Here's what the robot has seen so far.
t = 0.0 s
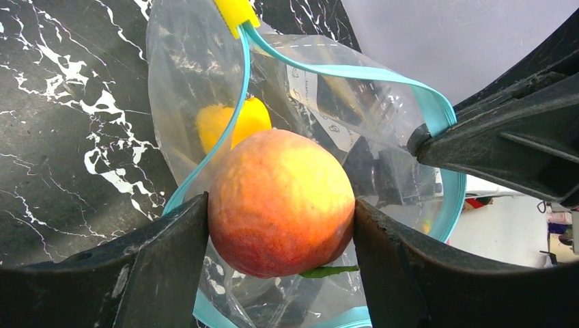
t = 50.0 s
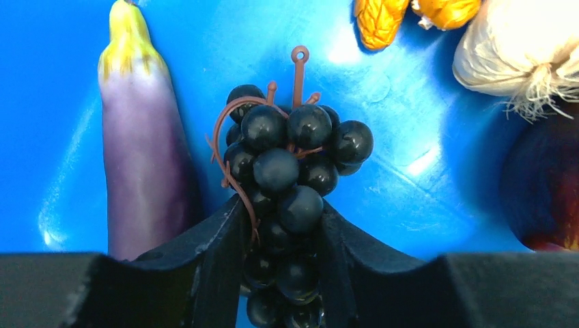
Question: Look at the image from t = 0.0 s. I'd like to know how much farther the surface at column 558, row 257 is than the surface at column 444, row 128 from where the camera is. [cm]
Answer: About 198.4 cm.

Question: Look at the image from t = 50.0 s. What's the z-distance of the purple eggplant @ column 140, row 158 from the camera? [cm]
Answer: About 12.6 cm.

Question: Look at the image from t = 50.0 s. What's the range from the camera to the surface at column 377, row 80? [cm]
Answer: About 14.0 cm.

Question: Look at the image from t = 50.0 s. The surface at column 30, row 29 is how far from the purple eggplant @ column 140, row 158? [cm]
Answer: About 6.4 cm.

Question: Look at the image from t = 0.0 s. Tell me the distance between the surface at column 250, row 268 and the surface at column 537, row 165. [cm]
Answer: About 15.0 cm.

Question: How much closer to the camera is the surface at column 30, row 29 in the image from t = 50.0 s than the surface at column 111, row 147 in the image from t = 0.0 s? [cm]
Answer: 14.6 cm.

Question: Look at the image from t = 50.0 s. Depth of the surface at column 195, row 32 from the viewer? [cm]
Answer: About 14.2 cm.

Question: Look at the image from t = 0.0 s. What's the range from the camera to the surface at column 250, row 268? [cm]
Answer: About 12.2 cm.

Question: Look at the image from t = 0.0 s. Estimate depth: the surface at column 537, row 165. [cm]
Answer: About 14.6 cm.

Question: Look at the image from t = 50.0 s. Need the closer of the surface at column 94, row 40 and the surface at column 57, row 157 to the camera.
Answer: The surface at column 94, row 40.

